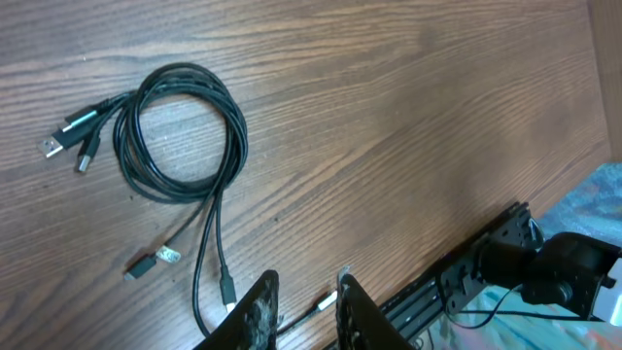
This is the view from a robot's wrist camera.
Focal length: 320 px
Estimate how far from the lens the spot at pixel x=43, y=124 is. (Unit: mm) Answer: About 248mm.
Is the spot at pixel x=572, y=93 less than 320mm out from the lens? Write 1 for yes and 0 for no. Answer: 0
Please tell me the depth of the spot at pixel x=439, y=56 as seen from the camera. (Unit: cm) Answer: About 46.5cm.
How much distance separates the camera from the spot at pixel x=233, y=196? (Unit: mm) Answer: About 321mm.
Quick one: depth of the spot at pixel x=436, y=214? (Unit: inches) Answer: About 18.3in.
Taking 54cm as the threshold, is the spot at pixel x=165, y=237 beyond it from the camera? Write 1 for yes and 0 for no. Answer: 0
